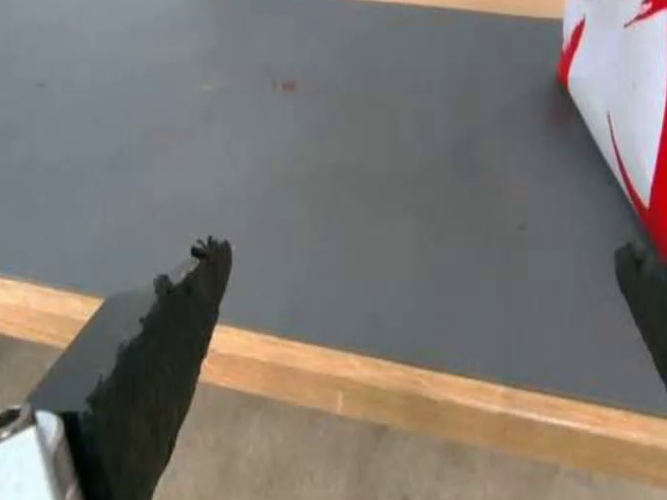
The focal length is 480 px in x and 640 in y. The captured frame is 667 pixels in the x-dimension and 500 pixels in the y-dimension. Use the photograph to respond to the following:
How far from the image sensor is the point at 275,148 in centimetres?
34.9

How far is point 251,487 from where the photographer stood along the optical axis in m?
1.049

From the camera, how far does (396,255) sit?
27.1 cm

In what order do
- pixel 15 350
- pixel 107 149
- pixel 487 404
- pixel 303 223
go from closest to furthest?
1. pixel 487 404
2. pixel 303 223
3. pixel 107 149
4. pixel 15 350

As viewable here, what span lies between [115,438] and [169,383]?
0.058 ft

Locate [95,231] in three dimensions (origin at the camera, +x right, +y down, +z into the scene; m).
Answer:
(-0.142, -0.008, 0.302)

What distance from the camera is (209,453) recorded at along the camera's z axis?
110.3 cm

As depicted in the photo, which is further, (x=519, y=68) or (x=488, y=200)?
(x=519, y=68)

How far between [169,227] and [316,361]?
0.124 metres

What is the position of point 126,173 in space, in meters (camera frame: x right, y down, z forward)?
(-0.139, -0.039, 0.339)

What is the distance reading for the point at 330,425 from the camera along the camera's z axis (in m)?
1.138

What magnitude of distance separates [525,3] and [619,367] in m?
0.420

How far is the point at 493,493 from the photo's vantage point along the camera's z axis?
1016 millimetres

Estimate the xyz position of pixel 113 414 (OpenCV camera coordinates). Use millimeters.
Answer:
(-36, 20, 82)

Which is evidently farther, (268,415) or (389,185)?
(268,415)

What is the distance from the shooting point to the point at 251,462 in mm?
1086

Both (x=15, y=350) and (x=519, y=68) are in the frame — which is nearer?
(x=519, y=68)

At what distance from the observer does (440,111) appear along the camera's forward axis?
0.375 m

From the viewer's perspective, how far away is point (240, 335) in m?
0.242

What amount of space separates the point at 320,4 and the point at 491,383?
41.8 cm

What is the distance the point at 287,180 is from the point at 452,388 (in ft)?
0.529

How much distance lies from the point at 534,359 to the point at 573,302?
41mm

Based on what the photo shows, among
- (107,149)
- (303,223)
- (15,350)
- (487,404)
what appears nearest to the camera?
(487,404)
